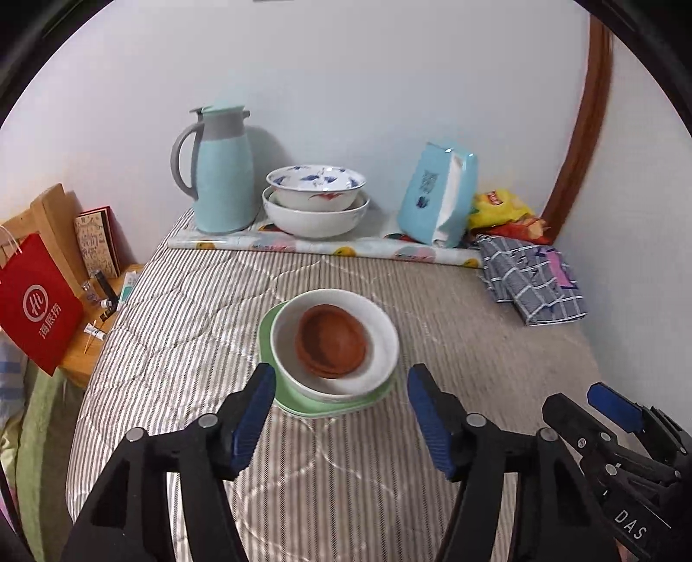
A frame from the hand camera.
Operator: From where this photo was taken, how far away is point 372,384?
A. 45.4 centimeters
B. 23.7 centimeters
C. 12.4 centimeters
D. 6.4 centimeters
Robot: B.
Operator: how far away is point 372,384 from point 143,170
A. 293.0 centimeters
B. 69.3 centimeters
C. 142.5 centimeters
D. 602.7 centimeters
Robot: B.
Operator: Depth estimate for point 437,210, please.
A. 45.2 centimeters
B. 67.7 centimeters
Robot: A.
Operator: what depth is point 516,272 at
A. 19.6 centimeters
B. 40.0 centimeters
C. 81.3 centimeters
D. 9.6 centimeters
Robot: B.
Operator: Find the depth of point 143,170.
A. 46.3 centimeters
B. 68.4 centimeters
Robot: A.
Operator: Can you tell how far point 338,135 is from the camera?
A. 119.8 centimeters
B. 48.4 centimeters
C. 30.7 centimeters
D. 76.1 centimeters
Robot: B.
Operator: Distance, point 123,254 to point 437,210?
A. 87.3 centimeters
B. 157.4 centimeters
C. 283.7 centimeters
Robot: A.
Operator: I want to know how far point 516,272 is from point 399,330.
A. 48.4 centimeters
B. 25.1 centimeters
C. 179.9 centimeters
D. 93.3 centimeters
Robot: B.
